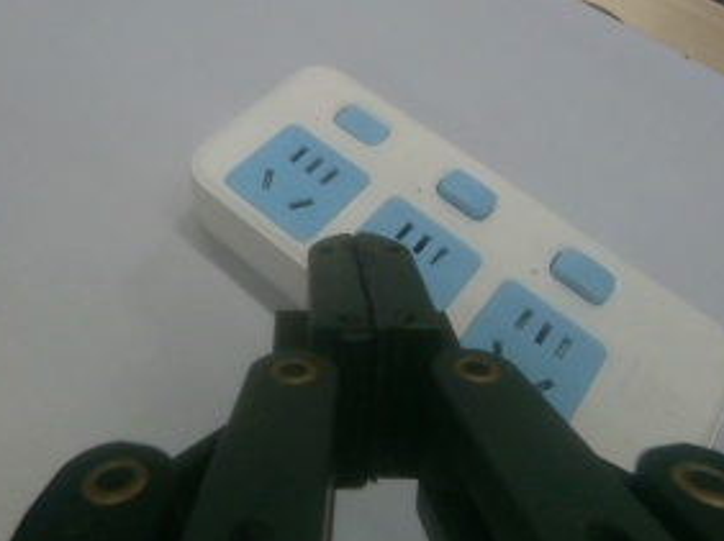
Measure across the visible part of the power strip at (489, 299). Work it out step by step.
Actual span ~ 16.6 cm
Opposite edges: (225, 126), (708, 443)
Span in pixels = sqrt((708 - 225)**2 + (443 - 126)**2) = 578 px
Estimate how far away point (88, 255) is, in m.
0.189
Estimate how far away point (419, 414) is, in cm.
7.9
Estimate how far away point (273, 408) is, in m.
0.065
